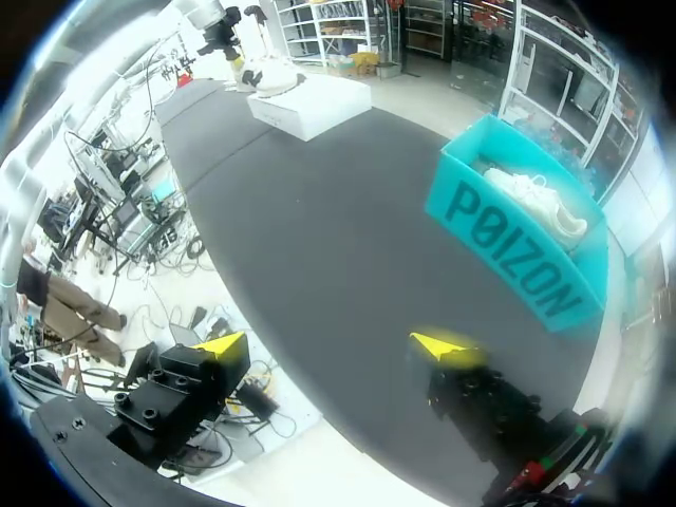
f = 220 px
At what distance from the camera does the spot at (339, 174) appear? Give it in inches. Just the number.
20.1
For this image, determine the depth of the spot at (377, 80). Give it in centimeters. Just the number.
250.1
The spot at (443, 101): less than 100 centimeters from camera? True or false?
false
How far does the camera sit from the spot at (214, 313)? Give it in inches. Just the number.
42.5
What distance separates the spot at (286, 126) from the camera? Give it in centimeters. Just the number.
61.1
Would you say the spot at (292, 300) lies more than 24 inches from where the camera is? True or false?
false
